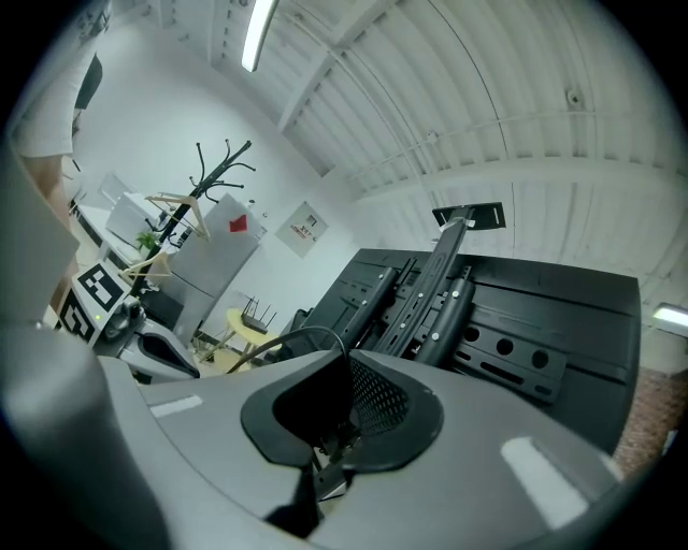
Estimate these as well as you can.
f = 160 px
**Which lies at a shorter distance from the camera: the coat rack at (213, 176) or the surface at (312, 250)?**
coat rack at (213, 176)

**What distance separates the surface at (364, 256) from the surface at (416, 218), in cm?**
167.6

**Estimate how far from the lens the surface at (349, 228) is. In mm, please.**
2475

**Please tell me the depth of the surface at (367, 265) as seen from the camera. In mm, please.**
824

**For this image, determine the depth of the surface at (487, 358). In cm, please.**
20.7

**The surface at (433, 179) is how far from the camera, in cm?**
136.3

